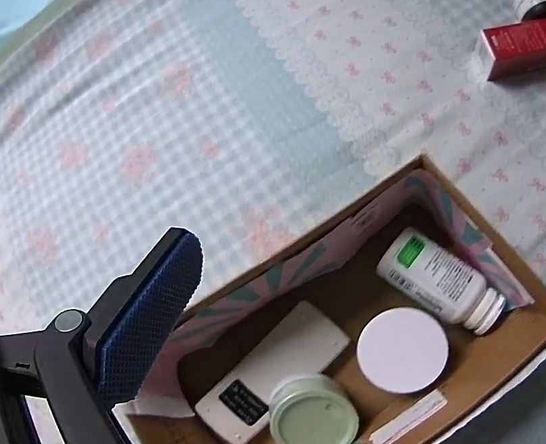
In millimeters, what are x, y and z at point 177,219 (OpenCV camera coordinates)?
(-98, 0, 424)

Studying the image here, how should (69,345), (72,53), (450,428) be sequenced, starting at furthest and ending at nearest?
1. (72,53)
2. (450,428)
3. (69,345)

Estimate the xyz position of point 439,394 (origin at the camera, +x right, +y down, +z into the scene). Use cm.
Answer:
(11.2, 13.4, 27.7)

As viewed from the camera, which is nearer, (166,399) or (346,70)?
(166,399)

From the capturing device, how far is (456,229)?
0.31m

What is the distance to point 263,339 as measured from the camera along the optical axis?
1.173 feet

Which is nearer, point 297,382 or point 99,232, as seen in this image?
point 297,382

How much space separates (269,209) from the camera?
39.9 cm

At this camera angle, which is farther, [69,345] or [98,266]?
[98,266]

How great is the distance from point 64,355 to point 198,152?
1.226 ft

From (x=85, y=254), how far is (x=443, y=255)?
371 millimetres

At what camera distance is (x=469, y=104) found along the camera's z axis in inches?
14.37

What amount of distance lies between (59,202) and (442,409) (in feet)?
1.48

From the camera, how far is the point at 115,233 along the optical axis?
1.444 ft

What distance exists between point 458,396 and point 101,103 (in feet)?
1.60

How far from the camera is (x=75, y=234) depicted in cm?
45.5

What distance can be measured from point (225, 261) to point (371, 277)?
0.447 ft

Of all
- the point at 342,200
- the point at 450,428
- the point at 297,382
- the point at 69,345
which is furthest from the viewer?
the point at 342,200

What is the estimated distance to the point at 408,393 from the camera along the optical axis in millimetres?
318

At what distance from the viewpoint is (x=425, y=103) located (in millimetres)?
378

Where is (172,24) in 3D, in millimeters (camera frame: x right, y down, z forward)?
(-140, -240, 488)

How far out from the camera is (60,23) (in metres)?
0.54

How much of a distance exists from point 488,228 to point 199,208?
27.2 centimetres
